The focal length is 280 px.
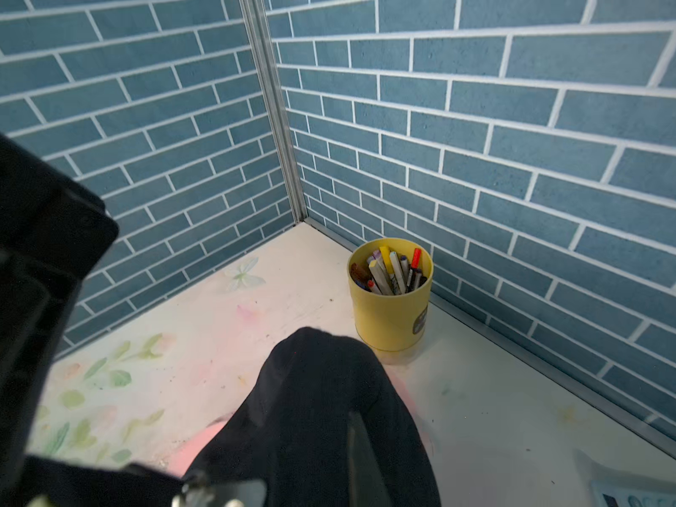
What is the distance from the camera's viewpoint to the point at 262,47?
0.616m

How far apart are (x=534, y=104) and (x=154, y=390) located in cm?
65.3

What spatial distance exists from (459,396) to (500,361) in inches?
3.53

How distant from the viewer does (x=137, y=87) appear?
0.527 metres

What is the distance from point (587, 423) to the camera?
361 millimetres

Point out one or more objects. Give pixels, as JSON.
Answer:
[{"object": "buckle", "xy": [231, 491]}]

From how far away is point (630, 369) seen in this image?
35.4 cm

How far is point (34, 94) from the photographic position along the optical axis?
1.484 feet

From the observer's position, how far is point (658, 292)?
29.9 cm

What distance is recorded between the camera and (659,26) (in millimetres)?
228

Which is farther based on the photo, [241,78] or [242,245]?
[242,245]

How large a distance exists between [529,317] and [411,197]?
0.255m

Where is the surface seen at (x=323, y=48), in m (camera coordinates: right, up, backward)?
(-0.026, 0.331, -0.506)

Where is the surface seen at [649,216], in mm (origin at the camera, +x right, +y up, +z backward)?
(304, 33, -278)

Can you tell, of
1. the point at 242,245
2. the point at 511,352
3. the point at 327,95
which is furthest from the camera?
the point at 242,245

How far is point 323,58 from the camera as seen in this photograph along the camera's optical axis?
51.8 centimetres

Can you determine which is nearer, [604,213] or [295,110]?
[604,213]

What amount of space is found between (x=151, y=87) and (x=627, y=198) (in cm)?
72.6
